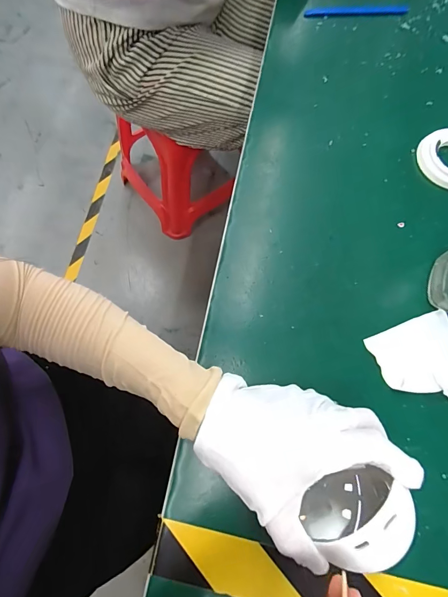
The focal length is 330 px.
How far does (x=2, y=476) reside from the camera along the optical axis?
0.29m

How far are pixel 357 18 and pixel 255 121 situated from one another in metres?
0.22

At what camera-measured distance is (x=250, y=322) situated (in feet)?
1.04

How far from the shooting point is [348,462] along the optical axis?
0.22 meters

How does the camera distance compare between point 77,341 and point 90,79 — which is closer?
point 77,341

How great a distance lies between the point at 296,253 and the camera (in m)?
0.34

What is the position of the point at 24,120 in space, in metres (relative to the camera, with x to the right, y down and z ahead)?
(-0.763, -0.683, 1.186)

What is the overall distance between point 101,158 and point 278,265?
115.9 centimetres

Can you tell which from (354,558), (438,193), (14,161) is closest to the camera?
(354,558)

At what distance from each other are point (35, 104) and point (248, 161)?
4.293ft

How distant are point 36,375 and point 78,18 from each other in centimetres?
60.9

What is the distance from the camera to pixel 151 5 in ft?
1.69

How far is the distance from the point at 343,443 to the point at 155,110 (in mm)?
653

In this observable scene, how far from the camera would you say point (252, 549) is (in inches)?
10.38

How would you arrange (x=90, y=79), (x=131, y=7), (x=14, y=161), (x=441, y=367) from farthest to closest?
(x=14, y=161)
(x=90, y=79)
(x=131, y=7)
(x=441, y=367)

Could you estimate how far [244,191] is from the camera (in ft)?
1.14

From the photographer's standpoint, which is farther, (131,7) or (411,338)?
(131,7)

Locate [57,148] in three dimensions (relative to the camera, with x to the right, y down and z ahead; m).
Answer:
(-0.650, -0.583, 1.217)

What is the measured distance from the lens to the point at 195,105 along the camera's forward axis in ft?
1.98

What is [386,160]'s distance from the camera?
37.8 centimetres

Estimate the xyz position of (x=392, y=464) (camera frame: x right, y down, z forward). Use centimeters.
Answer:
(10.2, 10.2, 21.8)

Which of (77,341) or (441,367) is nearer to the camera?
(77,341)

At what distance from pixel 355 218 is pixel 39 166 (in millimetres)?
1281
